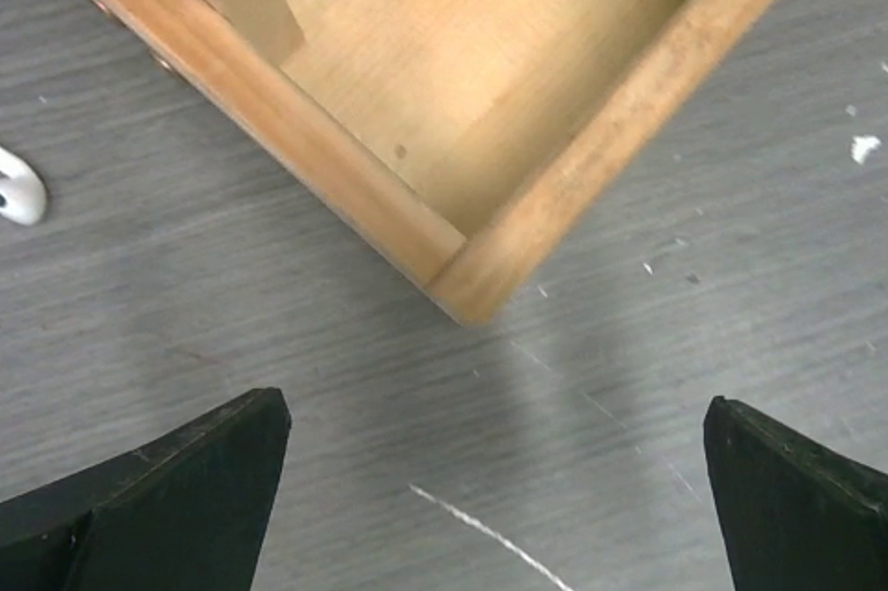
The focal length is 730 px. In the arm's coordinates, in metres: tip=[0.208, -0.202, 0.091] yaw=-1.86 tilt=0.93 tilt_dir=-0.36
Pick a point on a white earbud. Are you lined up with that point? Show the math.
White earbud: pixel (17, 196)
Going straight down, the gripper lands at: (470, 392)
Gap right in the picture ≈ -0.130 m
Gap up in the picture ≈ 0.056 m
Picture right, in the arm's axes = (cos(yaw), sin(yaw)) = (cos(-1.86), sin(-1.86)) = (-0.285, -0.958)
Picture up, in the arm's axes = (-sin(yaw), cos(yaw)) = (0.958, -0.285)
Move = gap right × picture right + gap up × picture up = -0.130 × (-0.285, -0.958) + 0.056 × (0.958, -0.285) = (0.091, 0.109) m
New position = tip + move = (0.208, -0.202) + (0.091, 0.109) = (0.299, -0.093) m
Length of the move = √(0.091² + 0.109²) = 0.142 m
Lined up (within 0.02 m)? 0.142 ≥ 0.02, so no
